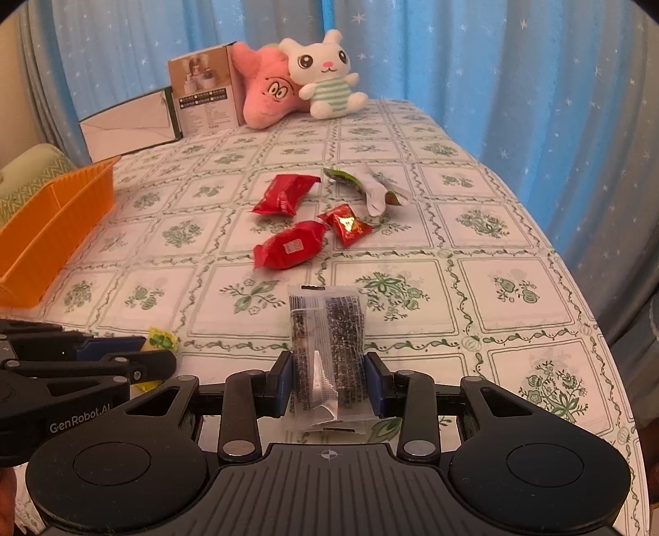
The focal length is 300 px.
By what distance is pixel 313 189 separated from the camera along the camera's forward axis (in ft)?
1.092

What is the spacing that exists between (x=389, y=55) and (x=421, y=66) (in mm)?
95

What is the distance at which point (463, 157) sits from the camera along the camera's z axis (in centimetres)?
37.2

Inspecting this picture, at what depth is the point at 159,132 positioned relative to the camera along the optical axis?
0.532 metres

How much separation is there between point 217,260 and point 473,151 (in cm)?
78.8

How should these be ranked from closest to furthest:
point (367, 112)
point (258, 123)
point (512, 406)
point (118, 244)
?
point (512, 406)
point (118, 244)
point (258, 123)
point (367, 112)

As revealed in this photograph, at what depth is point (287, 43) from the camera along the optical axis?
0.450 metres

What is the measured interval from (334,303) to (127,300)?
0.652ft

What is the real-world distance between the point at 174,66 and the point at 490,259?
656 millimetres

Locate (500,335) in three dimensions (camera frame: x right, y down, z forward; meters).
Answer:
(0.116, 0.034, 0.183)

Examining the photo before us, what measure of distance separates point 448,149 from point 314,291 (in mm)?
354

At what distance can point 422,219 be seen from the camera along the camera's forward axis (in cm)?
28.0

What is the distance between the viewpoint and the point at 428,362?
177mm

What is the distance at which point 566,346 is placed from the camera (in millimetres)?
168

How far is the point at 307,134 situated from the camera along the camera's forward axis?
1.524ft

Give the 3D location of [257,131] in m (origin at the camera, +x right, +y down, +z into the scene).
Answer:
(-0.131, -0.284, 0.509)

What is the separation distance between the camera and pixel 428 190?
0.319m

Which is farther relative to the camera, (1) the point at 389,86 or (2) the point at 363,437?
(1) the point at 389,86

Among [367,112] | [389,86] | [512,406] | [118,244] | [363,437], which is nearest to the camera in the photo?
[512,406]

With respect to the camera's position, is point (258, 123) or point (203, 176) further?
point (258, 123)

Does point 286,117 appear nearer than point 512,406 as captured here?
No

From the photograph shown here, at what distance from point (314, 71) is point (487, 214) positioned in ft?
1.334

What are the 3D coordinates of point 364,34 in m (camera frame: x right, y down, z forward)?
(0.085, -0.593, 0.545)
